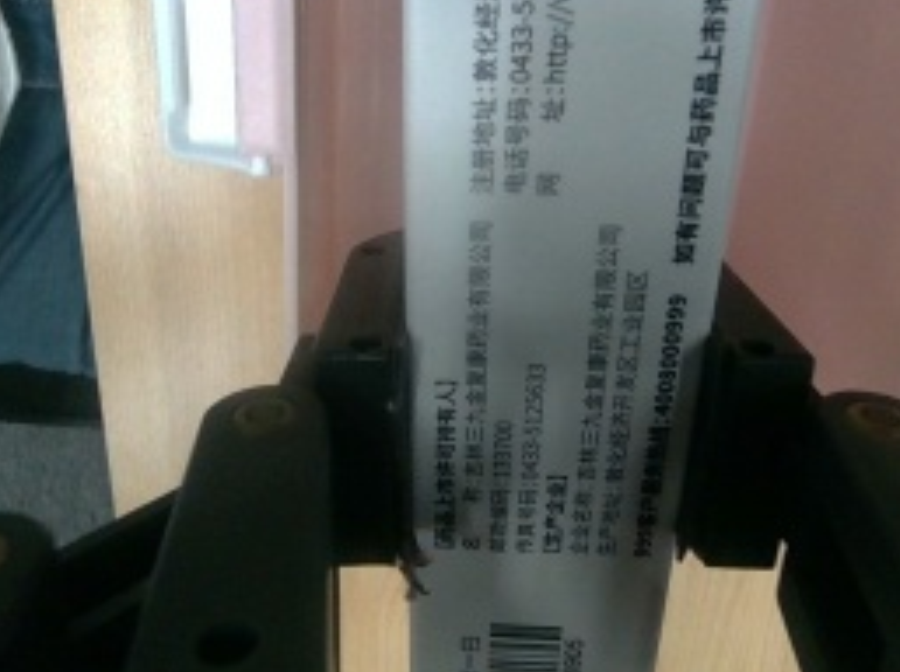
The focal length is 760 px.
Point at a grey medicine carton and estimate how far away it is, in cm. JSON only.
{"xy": [569, 68], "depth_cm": 6.4}
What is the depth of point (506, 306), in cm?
7.3
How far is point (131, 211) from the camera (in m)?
0.274
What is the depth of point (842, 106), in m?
0.232
